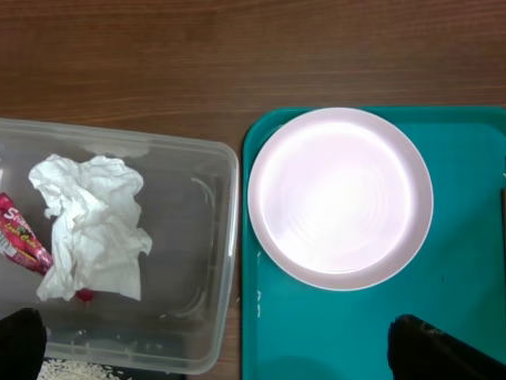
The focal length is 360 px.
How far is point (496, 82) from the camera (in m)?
0.394
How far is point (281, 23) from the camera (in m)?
0.410
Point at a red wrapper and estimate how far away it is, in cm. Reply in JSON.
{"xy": [9, 238], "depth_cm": 35.2}
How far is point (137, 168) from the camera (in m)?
0.388
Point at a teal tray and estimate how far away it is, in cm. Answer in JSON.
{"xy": [314, 338], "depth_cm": 37.2}
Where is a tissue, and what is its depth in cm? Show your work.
Pixel: (88, 189)
Opposite edges: (87, 161), (95, 290)
Span in pixels = sqrt((95 - 87)^2 + (290 - 161)^2) = 129 px
Physical span: about 12.7 cm
Depth = focal length * physical span / span in pixels = 360 * 12.7 / 129 = 35.4 cm
